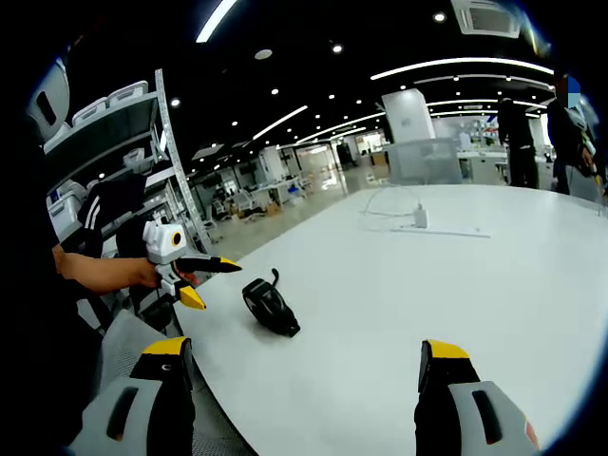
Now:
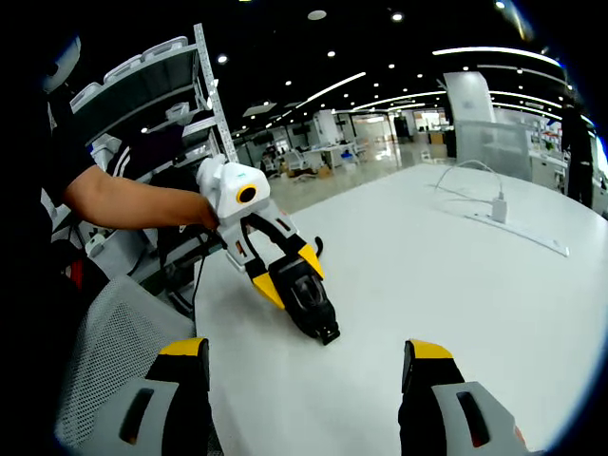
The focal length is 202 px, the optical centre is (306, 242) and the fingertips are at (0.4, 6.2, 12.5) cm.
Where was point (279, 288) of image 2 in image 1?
[252, 301]
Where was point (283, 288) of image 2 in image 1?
[255, 300]
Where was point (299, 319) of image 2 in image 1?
[268, 322]
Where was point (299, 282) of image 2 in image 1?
[265, 295]
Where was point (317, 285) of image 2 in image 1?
[278, 296]
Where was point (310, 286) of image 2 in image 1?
[273, 296]
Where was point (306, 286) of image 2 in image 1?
[270, 296]
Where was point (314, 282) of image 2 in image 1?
[276, 294]
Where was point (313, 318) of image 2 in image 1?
[279, 320]
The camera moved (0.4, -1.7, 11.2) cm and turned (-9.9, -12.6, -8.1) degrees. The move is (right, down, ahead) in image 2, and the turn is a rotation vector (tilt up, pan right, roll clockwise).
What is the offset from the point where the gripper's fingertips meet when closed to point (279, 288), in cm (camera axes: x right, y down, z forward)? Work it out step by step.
In image 1: (252, 301)
Lens distortion: too large to triangulate
Depth by eye ≈ 21.7 cm
Right of the camera = (x - centre x) · depth / focal length = (279 - 306) · 21.7 / 202 = -2.9 cm
Down from the camera = (y - centre y) · depth / focal length = (288 - 242) · 21.7 / 202 = 4.9 cm
From the fingertips = (right, down, depth) - fingertips = (-2.9, 4.9, 21.7) - (0.4, 6.2, 12.5) = (-3.3, -1.3, 9.2) cm
Would closing now pinch that exact spot? no
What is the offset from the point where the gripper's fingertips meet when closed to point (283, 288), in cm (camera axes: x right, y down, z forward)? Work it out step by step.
In image 1: (255, 300)
Lens distortion: too large to triangulate
Depth by eye ≈ 21.2 cm
Right of the camera = (x - centre x) · depth / focal length = (283 - 306) · 21.2 / 202 = -2.4 cm
Down from the camera = (y - centre y) · depth / focal length = (288 - 242) · 21.2 / 202 = 4.8 cm
From the fingertips = (right, down, depth) - fingertips = (-2.4, 4.8, 21.2) - (0.4, 6.2, 12.5) = (-2.8, -1.4, 8.7) cm
Would closing now pinch that exact spot? no
